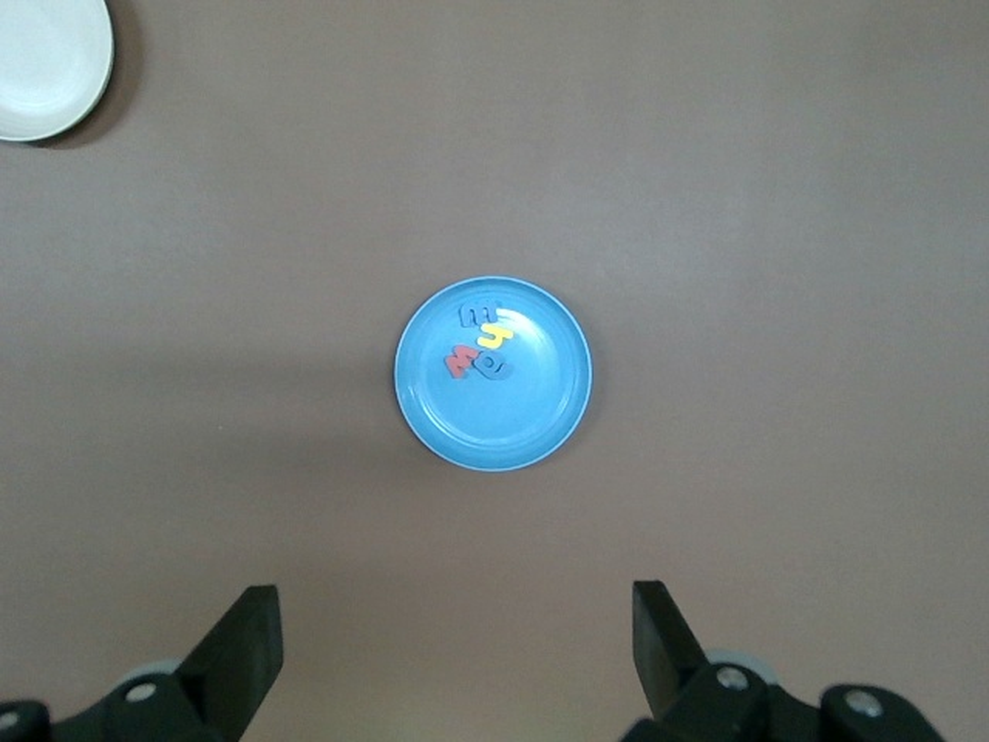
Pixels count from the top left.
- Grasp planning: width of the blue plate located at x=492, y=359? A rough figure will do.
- 196 mm
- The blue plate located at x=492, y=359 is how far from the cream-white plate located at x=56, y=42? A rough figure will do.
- 530 mm
